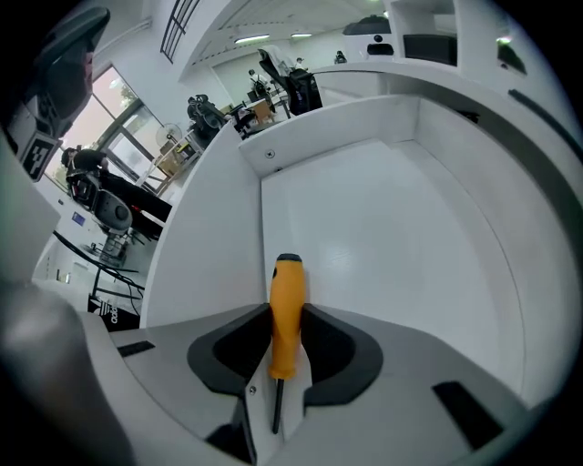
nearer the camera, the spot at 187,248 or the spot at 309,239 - The spot at 187,248
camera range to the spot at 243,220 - 6 inches
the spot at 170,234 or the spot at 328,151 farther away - The spot at 328,151
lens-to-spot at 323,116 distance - 6 inches
